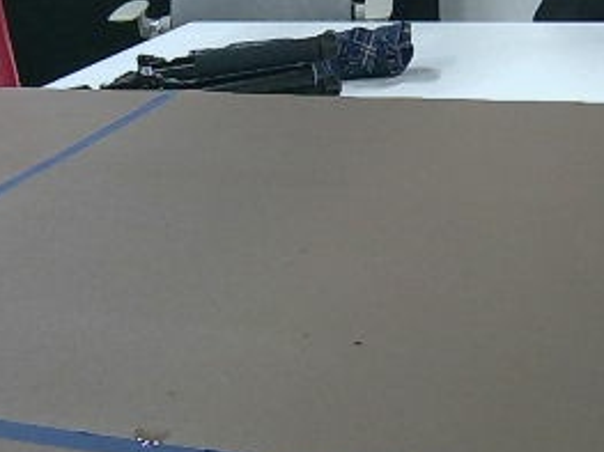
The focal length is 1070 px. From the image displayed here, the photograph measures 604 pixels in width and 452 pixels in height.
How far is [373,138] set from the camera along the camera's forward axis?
63.3 centimetres

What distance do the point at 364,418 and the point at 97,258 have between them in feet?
0.647

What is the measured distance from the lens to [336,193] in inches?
21.82

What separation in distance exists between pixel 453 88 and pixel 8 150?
545mm

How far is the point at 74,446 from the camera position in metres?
0.360

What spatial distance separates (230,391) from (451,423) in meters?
0.082

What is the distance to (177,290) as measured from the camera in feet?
1.524

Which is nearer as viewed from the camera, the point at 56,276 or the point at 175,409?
the point at 175,409

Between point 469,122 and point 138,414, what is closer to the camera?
point 138,414

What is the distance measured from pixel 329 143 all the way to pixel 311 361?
0.257 metres

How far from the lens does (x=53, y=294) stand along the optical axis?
1.553 feet

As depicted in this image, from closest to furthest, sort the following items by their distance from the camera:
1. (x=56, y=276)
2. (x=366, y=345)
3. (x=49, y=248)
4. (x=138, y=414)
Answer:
1. (x=138, y=414)
2. (x=366, y=345)
3. (x=56, y=276)
4. (x=49, y=248)

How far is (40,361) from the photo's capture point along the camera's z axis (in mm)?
418

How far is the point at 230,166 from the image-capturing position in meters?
0.610

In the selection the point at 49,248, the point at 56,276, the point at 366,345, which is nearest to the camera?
the point at 366,345

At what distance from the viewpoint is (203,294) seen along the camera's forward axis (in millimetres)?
457

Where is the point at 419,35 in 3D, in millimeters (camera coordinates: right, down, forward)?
(147, -239, 1339)

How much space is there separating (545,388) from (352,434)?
0.227ft

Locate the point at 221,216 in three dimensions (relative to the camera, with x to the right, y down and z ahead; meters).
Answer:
(-0.040, -0.004, 0.540)

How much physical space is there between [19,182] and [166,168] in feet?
0.274

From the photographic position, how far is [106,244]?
52.3cm

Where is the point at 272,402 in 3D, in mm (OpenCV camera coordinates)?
(-10, 61, 370)
